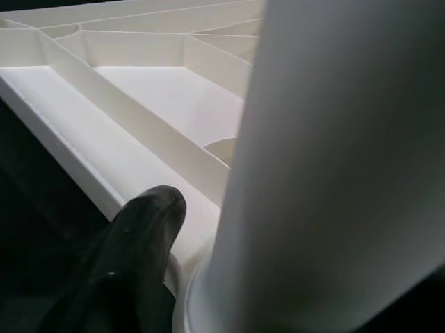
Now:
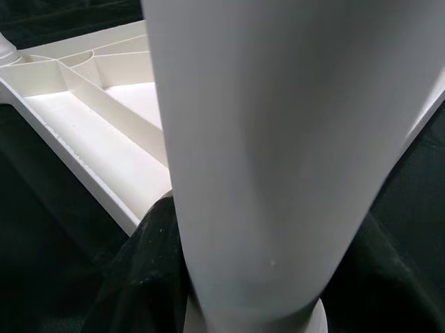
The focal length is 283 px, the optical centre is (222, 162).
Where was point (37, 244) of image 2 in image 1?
[11, 218]
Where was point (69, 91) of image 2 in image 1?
[46, 66]
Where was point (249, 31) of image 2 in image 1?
out of view
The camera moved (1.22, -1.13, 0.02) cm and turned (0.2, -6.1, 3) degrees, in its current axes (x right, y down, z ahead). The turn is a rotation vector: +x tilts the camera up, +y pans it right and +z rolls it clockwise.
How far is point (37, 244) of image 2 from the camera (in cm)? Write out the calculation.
Same point in image 1: (11, 218)
Lens distortion: small
Corrected for the turn = (11, 218) rotated by (-0.2, 6.1, -3) degrees = (57, 225)
Shift in x = 57 - 37 = 20 px
Pixels from centre = 57 - 222 = -165 px
Depth = (focal length * move right - pixels from centre * move ahead) / shift = (283 * 1.22 - (-165) * 0.02) / 20 = (345.26 - (-3.3)) / 20 = 348.56 / 20 = 17.4 cm
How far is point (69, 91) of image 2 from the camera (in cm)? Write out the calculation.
Same point in image 1: (46, 66)
Lens distortion: small
Corrected for the turn = (46, 66) rotated by (-0.2, 6.1, -3) degrees = (81, 81)
Shift in x = 81 - 69 = 12 px
Pixels from centre = 81 - 222 = -141 px
Depth = (focal length * move right - pixels from centre * move ahead) / shift = (283 * 1.22 - (-141) * 0.02) / 12 = (345.26 - (-2.82)) / 12 = 348.08 / 12 = 29.0 cm
